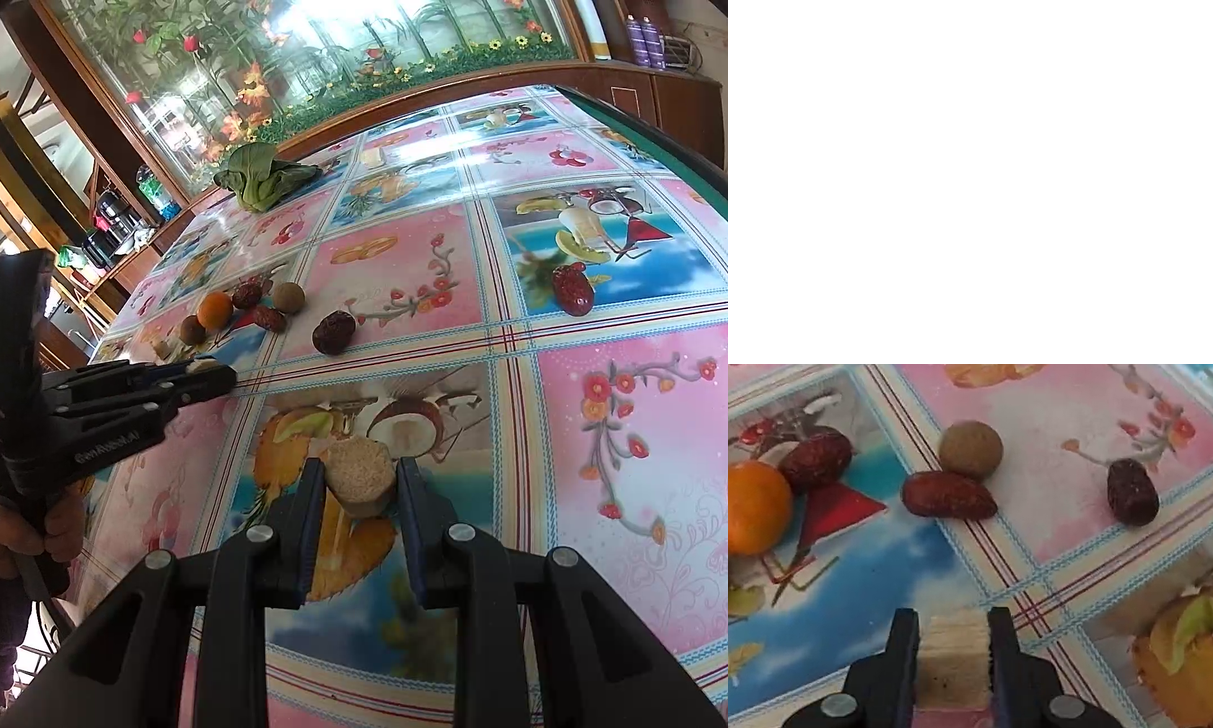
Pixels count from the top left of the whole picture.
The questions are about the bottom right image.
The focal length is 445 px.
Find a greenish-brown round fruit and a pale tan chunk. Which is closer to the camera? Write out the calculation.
Greenish-brown round fruit: pixel (970, 450), depth ≈ 15.2 cm
Pale tan chunk: pixel (952, 663), depth ≈ 10.8 cm
Depths: 10.8 < 15.2
Answer: pale tan chunk
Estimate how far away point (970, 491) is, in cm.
14.8
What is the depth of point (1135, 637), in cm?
13.0
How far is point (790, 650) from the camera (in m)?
0.129
